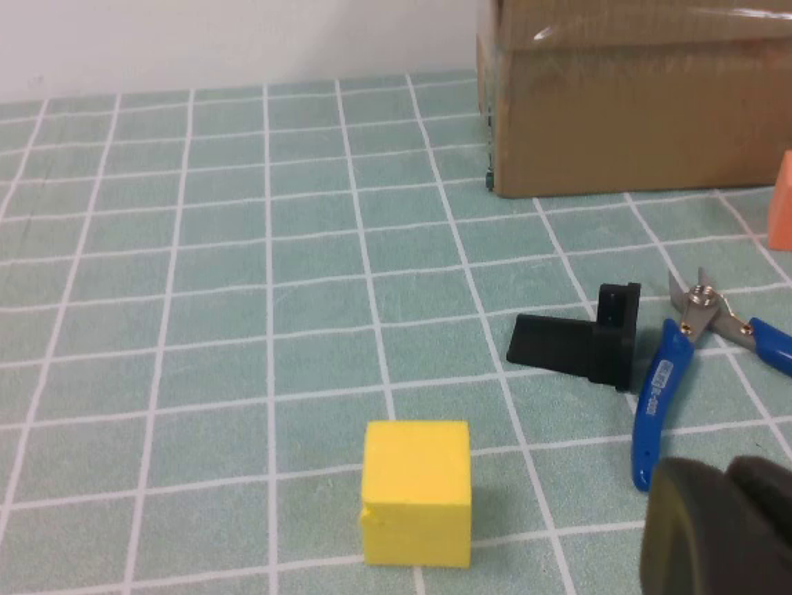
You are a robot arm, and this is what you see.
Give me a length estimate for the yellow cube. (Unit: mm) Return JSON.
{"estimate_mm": 48}
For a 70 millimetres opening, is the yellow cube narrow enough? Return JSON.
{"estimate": true}
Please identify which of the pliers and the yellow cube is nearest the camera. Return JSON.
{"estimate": "yellow cube"}
